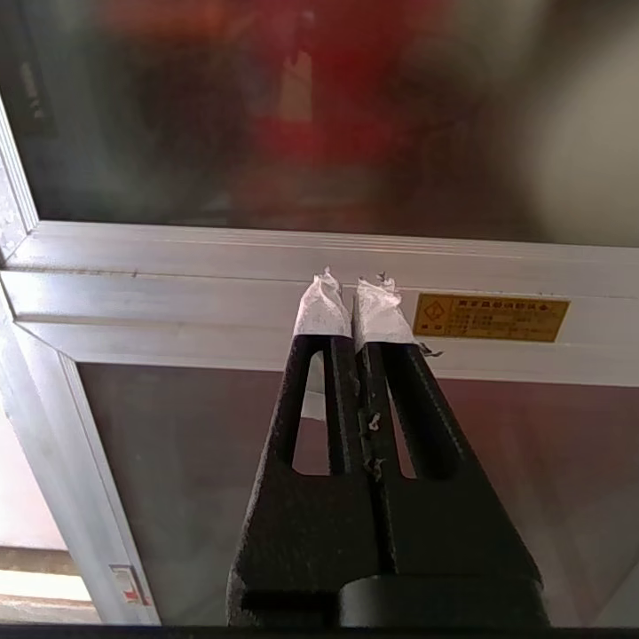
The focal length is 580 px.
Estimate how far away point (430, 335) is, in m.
0.40
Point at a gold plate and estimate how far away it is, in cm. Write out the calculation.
Position in the image: (491, 318)
Edge pixels: (414, 314), (564, 320)
Size in pixels = √((564 − 414)² + (320 − 314)²) = 150 px
Actual size ≈ 10.2 cm
Depth = focal length × actual size ÷ size in pixels = 580 × 10.2 ÷ 150 = 39.4 cm
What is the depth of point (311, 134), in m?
0.32
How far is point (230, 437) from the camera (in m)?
0.49
